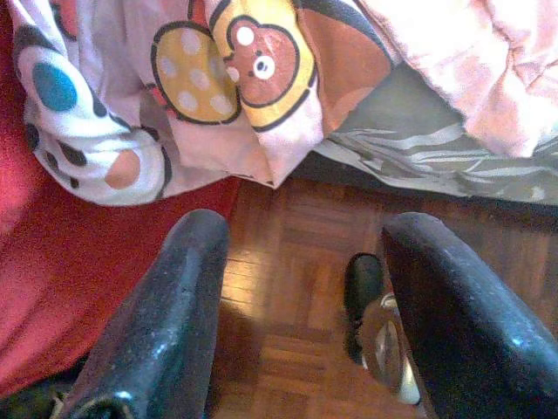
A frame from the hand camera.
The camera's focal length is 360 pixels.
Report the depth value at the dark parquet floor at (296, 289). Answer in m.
About 0.668 metres
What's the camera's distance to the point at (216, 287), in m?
About 0.087 metres
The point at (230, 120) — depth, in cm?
About 25.6 centimetres
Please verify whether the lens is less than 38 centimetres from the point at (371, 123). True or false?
True
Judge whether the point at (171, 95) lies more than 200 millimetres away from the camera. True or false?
True
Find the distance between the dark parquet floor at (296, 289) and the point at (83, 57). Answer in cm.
About 53.8 centimetres
